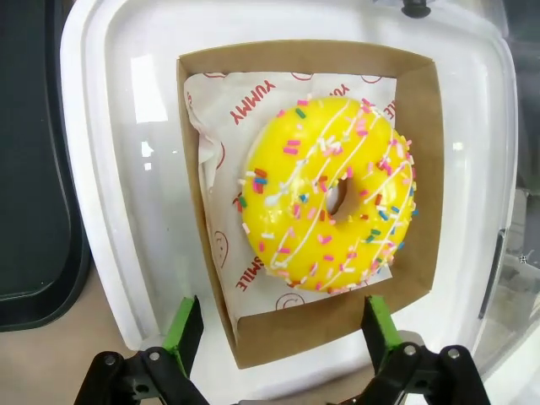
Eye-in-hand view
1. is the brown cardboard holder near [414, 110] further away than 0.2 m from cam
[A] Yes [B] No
B
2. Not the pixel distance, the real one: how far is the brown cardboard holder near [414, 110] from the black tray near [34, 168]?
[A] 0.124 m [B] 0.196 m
B
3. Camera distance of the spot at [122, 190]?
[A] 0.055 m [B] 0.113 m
B
